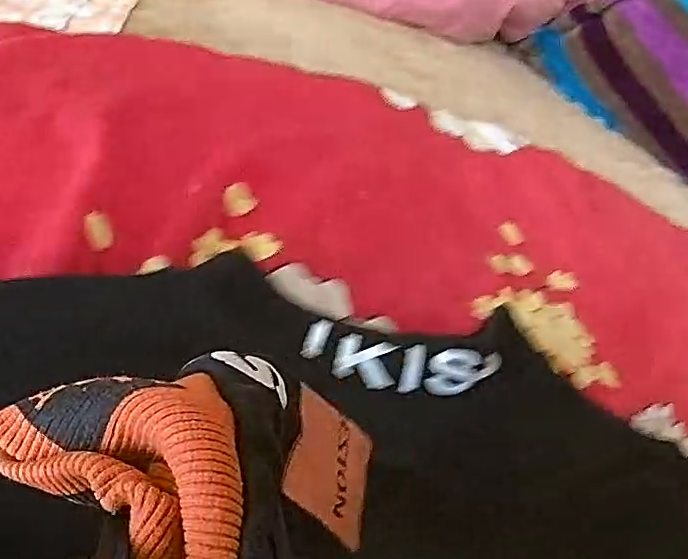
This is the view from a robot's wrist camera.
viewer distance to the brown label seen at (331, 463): 156 millimeters
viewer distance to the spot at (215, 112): 344 millimeters
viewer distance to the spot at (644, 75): 676 millimeters
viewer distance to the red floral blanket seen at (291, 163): 339 millimeters
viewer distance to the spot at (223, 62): 401 millimeters
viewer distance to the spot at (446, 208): 376 millimeters
